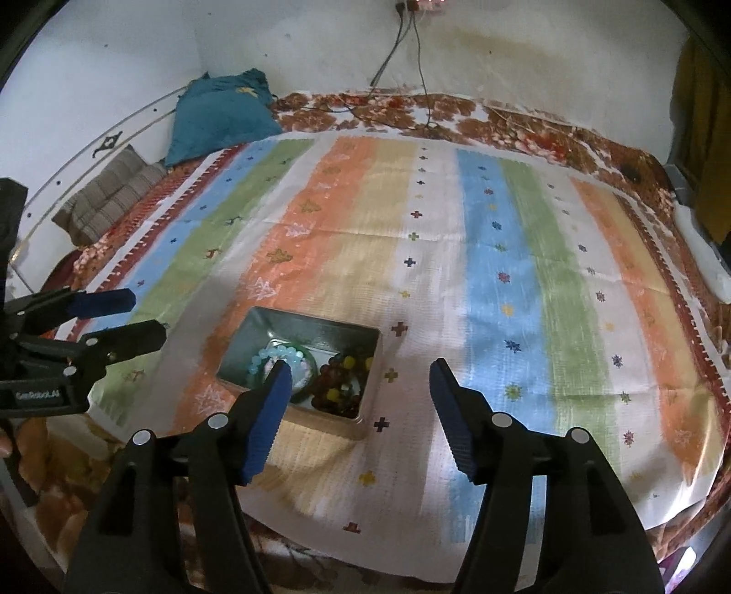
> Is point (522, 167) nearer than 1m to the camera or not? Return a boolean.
true
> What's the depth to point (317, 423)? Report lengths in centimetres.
It's about 23.3cm away.
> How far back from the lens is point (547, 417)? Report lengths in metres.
Its depth is about 0.242m.
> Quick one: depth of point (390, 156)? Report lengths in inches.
Around 23.8in.
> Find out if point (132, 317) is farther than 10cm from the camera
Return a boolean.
true
